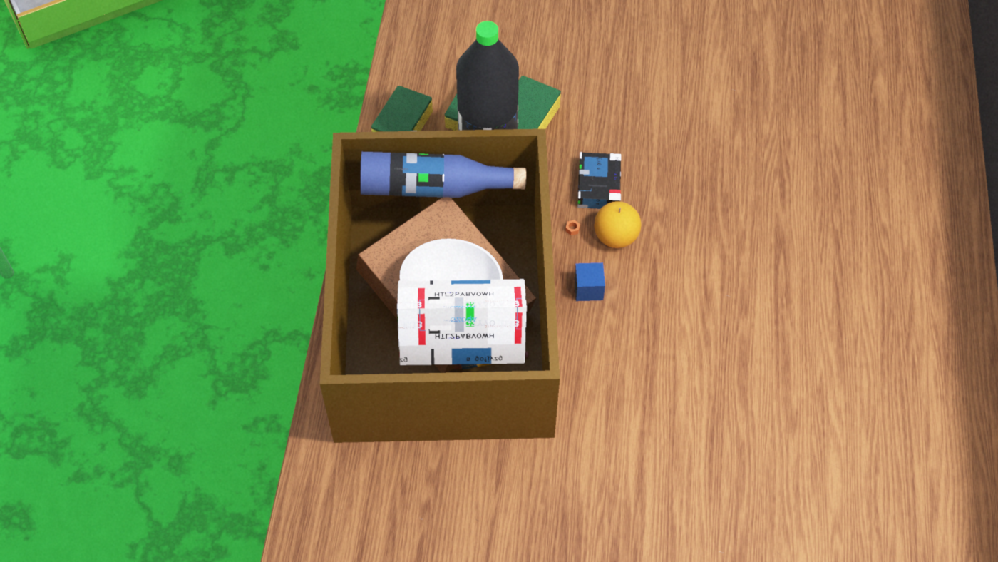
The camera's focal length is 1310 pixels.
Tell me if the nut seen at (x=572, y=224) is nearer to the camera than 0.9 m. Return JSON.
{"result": false}
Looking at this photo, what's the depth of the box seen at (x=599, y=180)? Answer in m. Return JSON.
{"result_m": 1.99}
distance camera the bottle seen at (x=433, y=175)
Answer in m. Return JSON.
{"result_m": 1.83}
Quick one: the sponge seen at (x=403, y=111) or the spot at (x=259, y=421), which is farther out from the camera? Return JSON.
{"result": "spot at (x=259, y=421)"}
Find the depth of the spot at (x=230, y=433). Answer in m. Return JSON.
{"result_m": 2.75}
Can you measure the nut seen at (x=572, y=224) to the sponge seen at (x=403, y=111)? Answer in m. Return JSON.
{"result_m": 0.32}
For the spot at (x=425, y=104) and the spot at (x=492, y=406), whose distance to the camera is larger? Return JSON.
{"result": "spot at (x=425, y=104)"}
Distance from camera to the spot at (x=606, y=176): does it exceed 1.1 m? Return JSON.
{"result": true}
